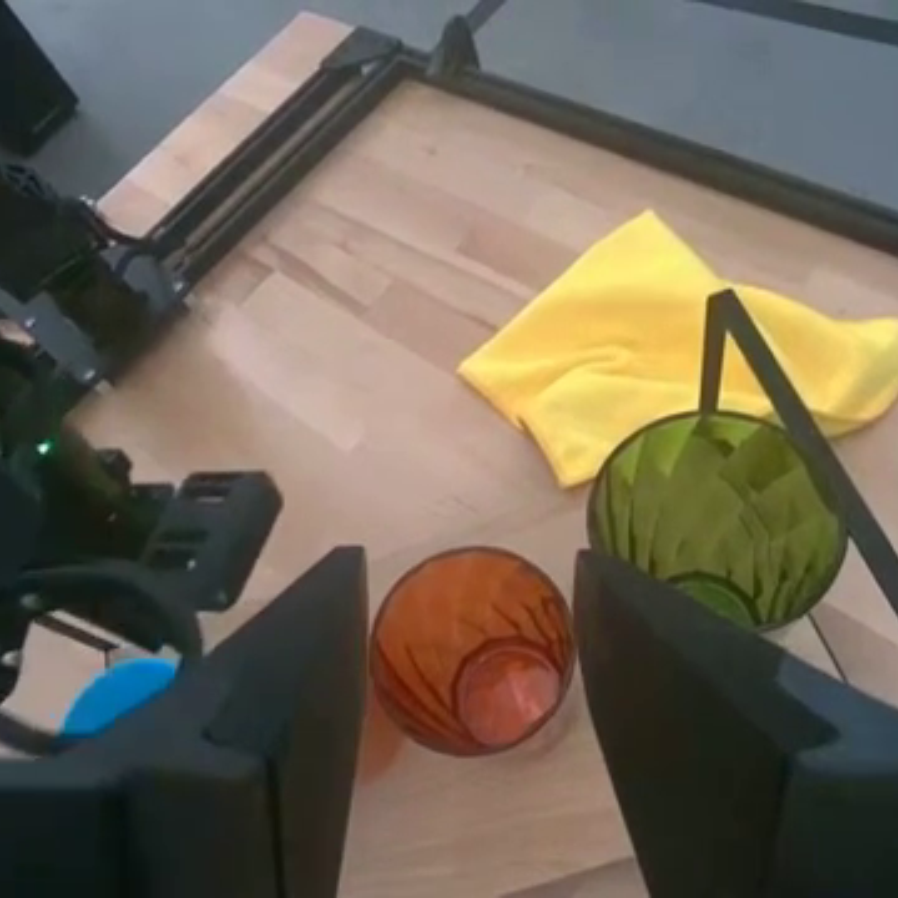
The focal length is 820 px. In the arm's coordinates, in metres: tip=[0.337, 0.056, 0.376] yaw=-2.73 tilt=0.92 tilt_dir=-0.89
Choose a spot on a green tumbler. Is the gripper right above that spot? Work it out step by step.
Green tumbler: pixel (712, 510)
Where the gripper would land: (675, 832)
Offset right in the picture ≈ 0.040 m
Offset up in the picture ≈ 0.118 m
Picture right, in the arm's axes = (cos(yaw), sin(yaw)) = (cos(-2.73), sin(-2.73)) = (-0.916, -0.400)
Picture up, in the arm's axes = (-sin(yaw), cos(yaw)) = (0.400, -0.916)
Move = offset right * picture right + offset up * picture up = 0.040 * (-0.916, -0.400) + 0.118 * (0.400, -0.916) = (0.011, -0.124) m
New position = tip + move = (0.337, 0.056) + (0.011, -0.124) = (0.348, -0.068) m
Distance to move = sqrt(0.011^2 + (-0.124)^2) = 0.124 m
Lined up (within 0.02 m)? 0.124 >= 0.02, so no
